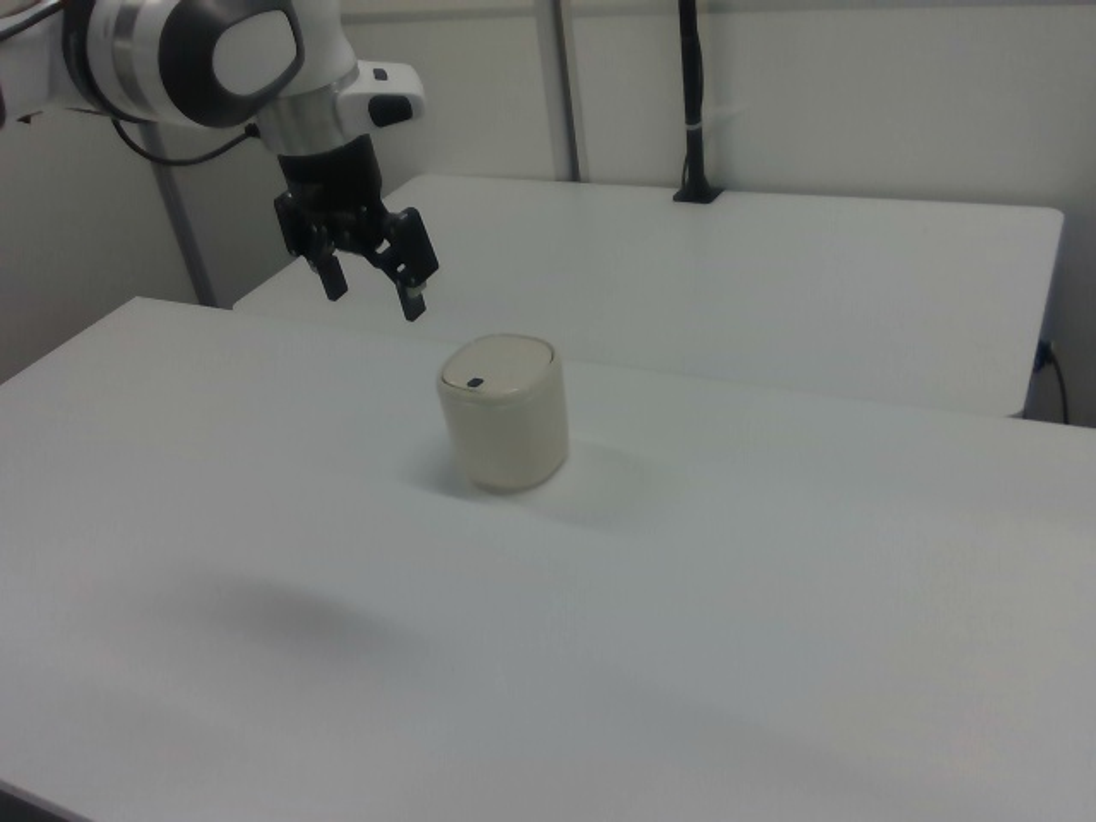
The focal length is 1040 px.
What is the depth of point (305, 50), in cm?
74.3
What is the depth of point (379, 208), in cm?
84.9
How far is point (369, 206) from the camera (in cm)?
83.9
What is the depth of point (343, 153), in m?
0.810
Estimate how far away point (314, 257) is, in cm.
91.5
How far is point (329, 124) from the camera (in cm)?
77.9
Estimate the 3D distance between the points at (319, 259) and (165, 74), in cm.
26.9
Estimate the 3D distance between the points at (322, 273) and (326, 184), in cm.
13.0
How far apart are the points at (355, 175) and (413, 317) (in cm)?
13.8
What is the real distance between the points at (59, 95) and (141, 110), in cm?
6.5
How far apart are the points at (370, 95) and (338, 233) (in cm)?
13.6
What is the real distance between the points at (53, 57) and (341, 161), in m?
0.208
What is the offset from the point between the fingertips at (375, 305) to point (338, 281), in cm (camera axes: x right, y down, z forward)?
-3.7, -2.3, 1.4
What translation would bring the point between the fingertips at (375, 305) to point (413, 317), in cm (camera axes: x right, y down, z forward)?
3.8, 1.3, -3.0
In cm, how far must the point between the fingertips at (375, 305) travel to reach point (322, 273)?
5.5
